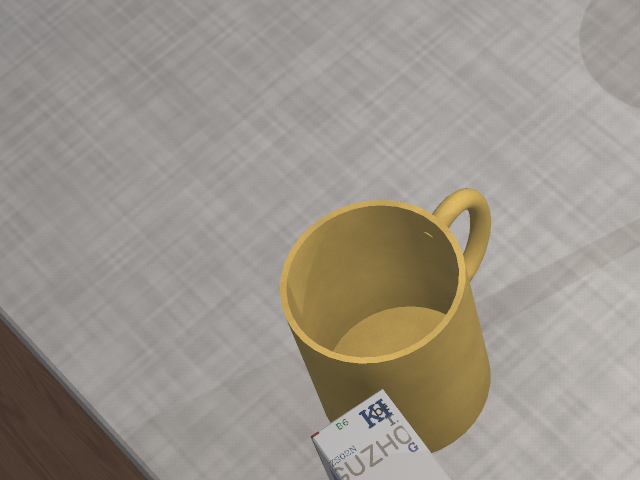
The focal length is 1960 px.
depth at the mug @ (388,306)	96.6 cm
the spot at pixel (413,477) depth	82.1 cm
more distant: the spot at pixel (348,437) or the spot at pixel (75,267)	The spot at pixel (75,267)
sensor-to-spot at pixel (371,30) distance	106.5 cm
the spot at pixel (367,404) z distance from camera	84.3 cm
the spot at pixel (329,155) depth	102.8 cm
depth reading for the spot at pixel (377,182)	101.3 cm
